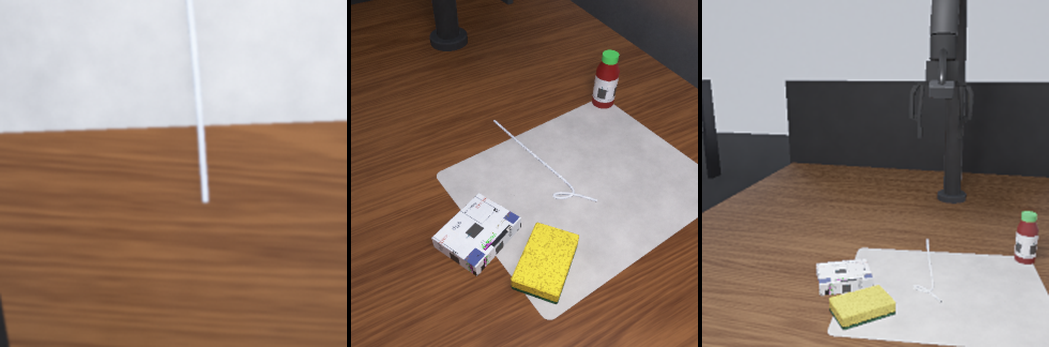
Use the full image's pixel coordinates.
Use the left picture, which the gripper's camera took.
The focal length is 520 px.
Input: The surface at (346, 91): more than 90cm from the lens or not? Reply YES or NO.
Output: NO
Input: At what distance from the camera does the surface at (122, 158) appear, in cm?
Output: 38.1cm
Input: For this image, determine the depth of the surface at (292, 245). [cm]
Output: 40.6cm
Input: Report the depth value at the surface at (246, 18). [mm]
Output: 344mm
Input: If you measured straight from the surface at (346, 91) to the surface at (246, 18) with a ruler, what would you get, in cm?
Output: 8.7cm
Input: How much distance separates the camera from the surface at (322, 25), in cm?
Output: 34.6cm
